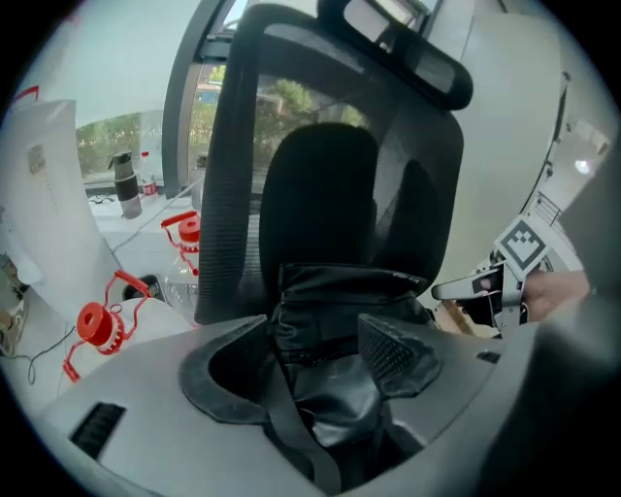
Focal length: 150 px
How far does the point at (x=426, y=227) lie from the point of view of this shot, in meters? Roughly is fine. 0.23
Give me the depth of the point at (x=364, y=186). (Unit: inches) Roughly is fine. 7
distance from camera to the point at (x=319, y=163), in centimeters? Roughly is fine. 15
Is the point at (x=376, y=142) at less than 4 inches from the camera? No
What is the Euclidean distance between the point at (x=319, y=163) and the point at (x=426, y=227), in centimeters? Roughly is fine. 22
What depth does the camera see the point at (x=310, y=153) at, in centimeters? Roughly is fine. 14
